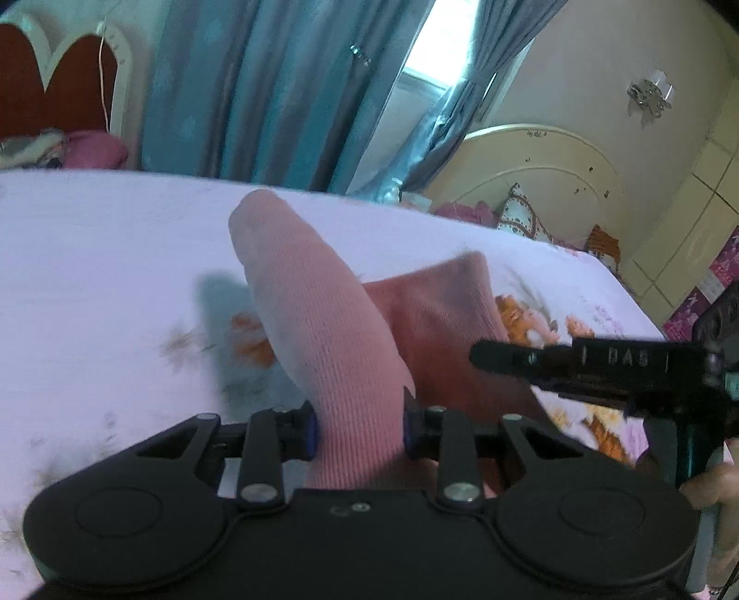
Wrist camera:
Of the spot at pixel (534, 179) and the bed at (93, 259), which sits deeper in the scene? Tell me briefly.
The spot at pixel (534, 179), by depth.
Tell me how far into the scene the spot at pixel (410, 75) sits, measured from the camera. Tell me briefly.
Close to 109.9 centimeters.
Tell me which of the spot at pixel (95, 322) and the spot at pixel (279, 115) is more distant from the lens. Tell me briefly.
The spot at pixel (279, 115) is more distant.
I want to know how far the spot at pixel (410, 75) is from the spot at pixel (639, 285). Tell me briefly.
Approximately 237.9 centimeters.
How far do you reckon the spot at pixel (534, 179) is from the bed at (93, 259)? Tell me briefly.
Somewhere around 174.7 centimeters.
Judging from the image, how far is the spot at pixel (559, 444) from the spot at pixel (279, 115)? Tell me briefly.
About 124.7 centimeters.
what's the gap in depth from the spot at pixel (559, 444) to the spot at pixel (639, 285)
Tell me briefly.
The gap is 201.8 centimeters.
Now find how far the spot at pixel (270, 364) is from the spot at pixel (95, 322). Tell me briefly.
Just about 15.1 centimeters.
